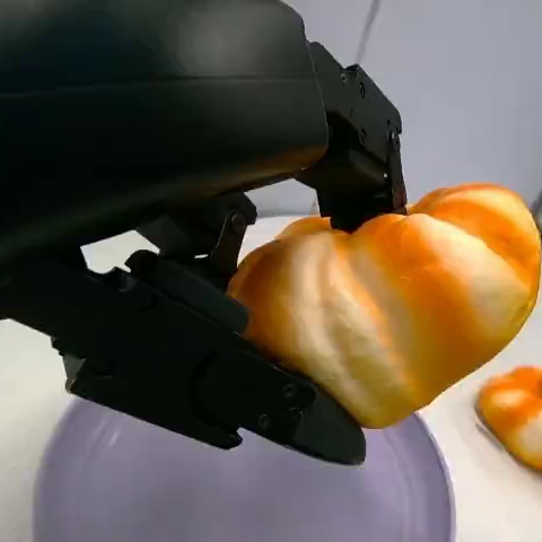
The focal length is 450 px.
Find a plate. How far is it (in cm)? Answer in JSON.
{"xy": [138, 487], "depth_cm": 20.8}
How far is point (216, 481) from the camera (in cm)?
22.1
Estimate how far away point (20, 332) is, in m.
0.275
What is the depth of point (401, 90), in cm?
49.8
